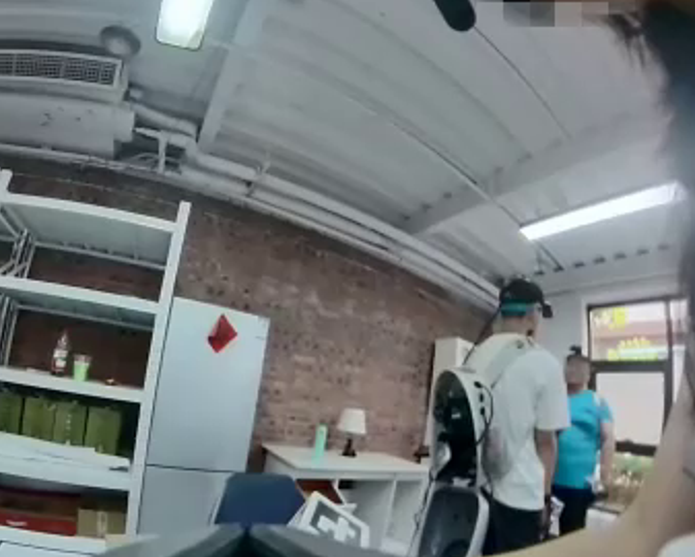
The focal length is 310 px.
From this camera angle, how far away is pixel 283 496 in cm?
94.8

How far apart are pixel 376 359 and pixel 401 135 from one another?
1812 mm

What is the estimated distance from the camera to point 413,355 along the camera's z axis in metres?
3.18

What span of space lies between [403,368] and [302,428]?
1232mm

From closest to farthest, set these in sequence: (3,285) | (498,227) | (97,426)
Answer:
(3,285) < (97,426) < (498,227)

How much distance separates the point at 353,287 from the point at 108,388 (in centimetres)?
219.7

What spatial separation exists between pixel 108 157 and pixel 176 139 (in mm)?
554

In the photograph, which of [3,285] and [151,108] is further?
[151,108]

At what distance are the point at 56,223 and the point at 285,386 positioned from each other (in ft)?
6.22

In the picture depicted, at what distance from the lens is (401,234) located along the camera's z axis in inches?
108.13

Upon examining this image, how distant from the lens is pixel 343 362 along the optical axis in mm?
2636

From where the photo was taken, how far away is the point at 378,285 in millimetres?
3091

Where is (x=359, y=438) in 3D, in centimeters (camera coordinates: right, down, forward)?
(17.6, 137.4, 257.2)

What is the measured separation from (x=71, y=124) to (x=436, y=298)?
3.57m

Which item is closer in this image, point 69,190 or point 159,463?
point 159,463

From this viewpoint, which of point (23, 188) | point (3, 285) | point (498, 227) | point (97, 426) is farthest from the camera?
point (498, 227)

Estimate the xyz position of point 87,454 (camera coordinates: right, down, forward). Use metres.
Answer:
(-1.198, 0.795, 0.951)

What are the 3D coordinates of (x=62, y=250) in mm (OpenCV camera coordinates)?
(-1782, -317, 1521)

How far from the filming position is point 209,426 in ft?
4.20

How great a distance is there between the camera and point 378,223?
8.588 feet

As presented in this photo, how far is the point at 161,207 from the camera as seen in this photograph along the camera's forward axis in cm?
204.8

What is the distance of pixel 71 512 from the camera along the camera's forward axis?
0.84 metres

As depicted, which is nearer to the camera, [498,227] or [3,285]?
[3,285]
